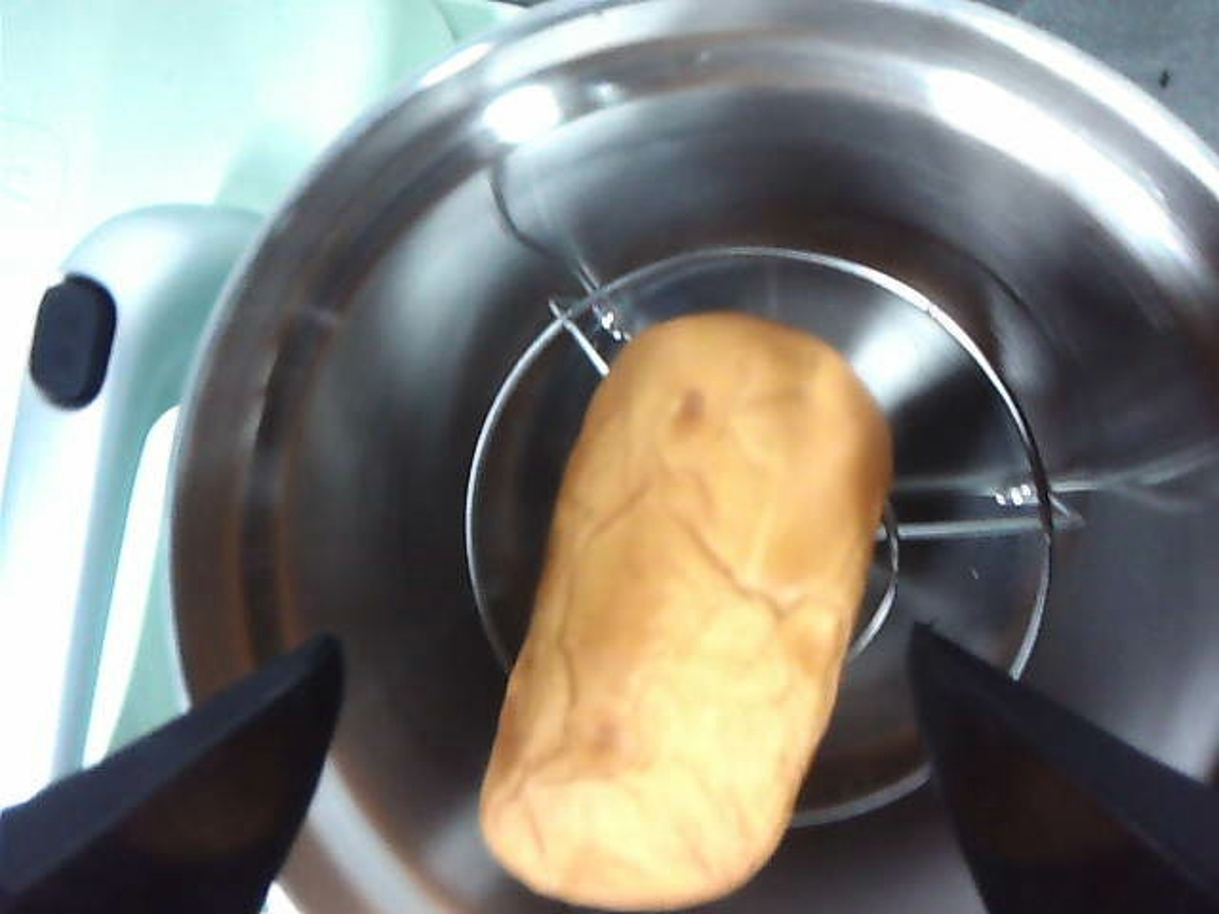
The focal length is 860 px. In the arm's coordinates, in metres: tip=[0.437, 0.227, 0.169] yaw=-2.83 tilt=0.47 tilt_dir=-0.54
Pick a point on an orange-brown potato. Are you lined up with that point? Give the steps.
Orange-brown potato: pixel (690, 602)
Where the gripper would land: (631, 660)
Offset right in the picture ~ 0.011 m
Offset up in the picture ~ 0.011 m
Picture right, in the arm's axes = (cos(yaw), sin(yaw)) = (cos(-2.83), sin(-2.83)) = (-0.952, -0.307)
Picture up, in the arm's axes = (-sin(yaw), cos(yaw)) = (0.307, -0.952)
Move = offset right * picture right + offset up * picture up = 0.011 * (-0.952, -0.307) + 0.011 * (0.307, -0.952) = (-0.007, -0.014) m
Target = tip + move = (0.437, 0.227) + (-0.007, -0.014) = (0.430, 0.213) m
Distance to move = sqrt((-0.007)**2 + (-0.014)**2) = 0.016 m
Lined up (within 0.02 m)? 0.016 < 0.02, so yes
